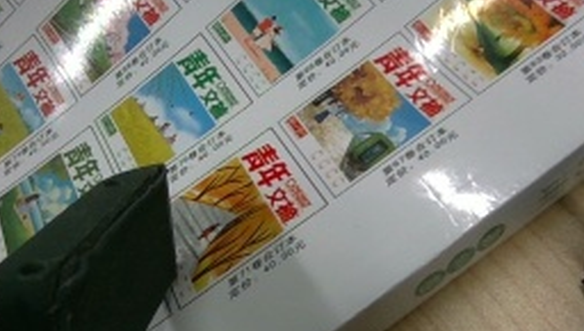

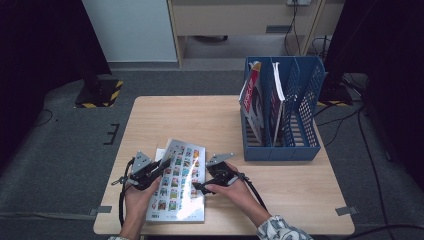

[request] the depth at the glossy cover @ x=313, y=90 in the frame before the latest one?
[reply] 10.4 centimeters.
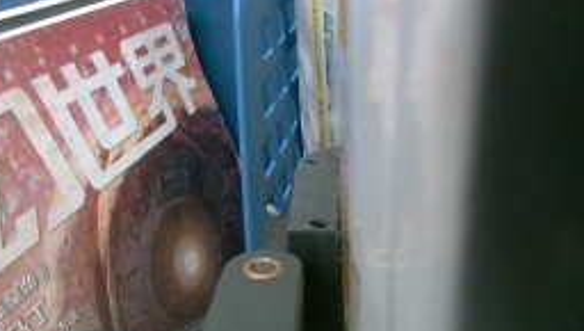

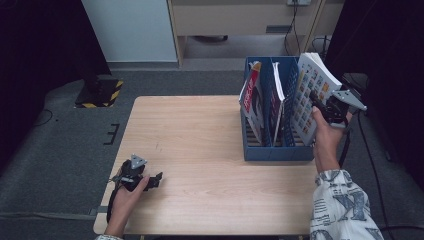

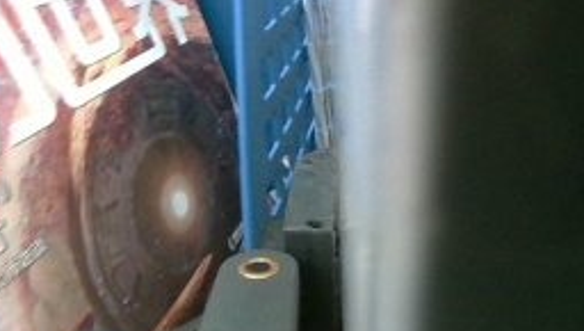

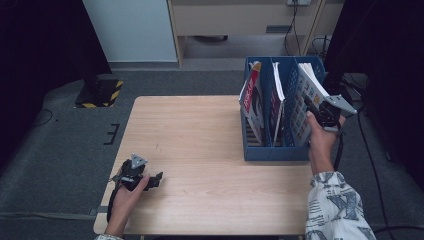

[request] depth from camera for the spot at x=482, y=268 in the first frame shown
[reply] 10.4 centimeters.
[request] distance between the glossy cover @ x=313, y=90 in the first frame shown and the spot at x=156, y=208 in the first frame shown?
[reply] 4.0 centimeters.
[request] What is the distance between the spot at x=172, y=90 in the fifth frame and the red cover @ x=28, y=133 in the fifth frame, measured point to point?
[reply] 6.6 centimeters.
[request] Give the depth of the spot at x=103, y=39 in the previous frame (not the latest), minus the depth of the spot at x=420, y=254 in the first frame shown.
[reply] 7.0 centimeters.
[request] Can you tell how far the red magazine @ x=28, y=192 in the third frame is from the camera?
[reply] 14.9 centimeters.
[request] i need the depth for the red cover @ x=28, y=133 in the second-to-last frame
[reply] 13.6 centimeters.
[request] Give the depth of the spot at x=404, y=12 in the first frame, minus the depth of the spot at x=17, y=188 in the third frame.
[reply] -2.9 centimeters.
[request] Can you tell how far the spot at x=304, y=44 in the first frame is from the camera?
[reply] 11.5 centimeters.
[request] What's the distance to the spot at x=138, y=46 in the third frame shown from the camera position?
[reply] 20.3 centimeters.
